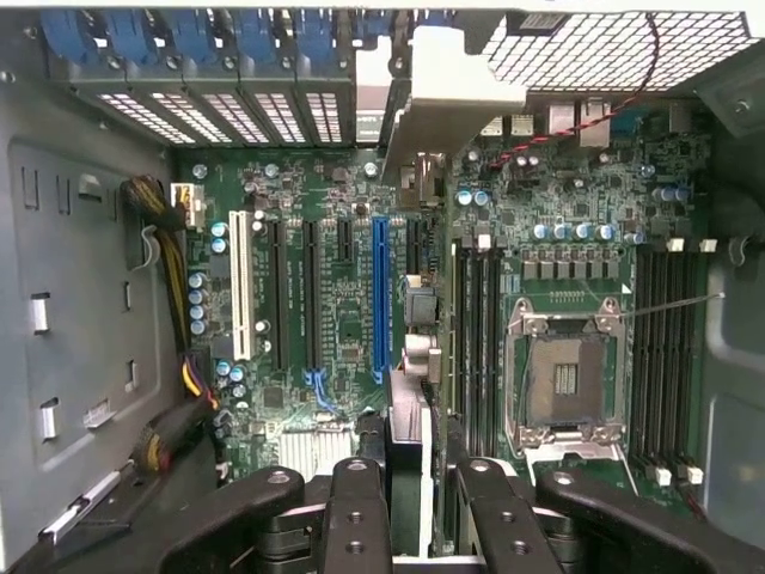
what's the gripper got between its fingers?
a circuit card seen edge-on
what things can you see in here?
motherboard, cpu socket, memory slots, expansion slots, cables, metal case, gripper, circuit card
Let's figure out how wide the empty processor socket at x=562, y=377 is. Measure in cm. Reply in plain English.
From the image, the width of the empty processor socket at x=562, y=377 is estimated at 5 centimetres.
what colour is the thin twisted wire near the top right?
it's red and black.
